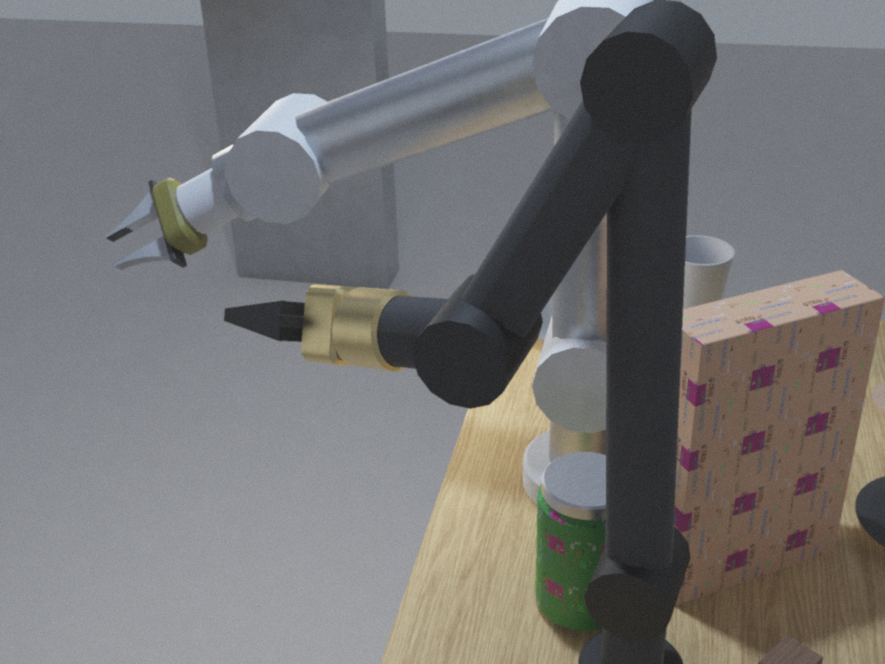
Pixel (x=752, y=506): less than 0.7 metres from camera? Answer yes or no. No
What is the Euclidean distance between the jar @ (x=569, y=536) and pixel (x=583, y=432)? 0.181 metres
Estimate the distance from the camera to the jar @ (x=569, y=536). 0.960 metres
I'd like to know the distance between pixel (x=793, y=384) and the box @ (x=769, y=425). 0.043 metres
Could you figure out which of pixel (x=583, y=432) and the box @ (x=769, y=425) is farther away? Pixel (x=583, y=432)
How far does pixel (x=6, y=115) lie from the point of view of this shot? 4.949 metres
